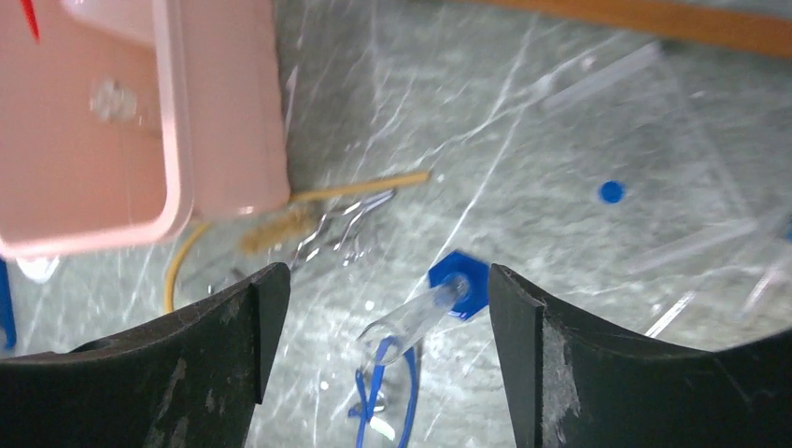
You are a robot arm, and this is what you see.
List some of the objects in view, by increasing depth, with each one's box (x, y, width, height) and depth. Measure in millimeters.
pink plastic bin: [0, 0, 290, 259], 275 mm
blue round cap: [600, 180, 26, 23], 298 mm
blue round cap: [428, 250, 61, 70], 331 mm
clear plastic graduated cylinder: [358, 275, 112, 92], 349 mm
wooden stick: [290, 171, 140, 32], 351 mm

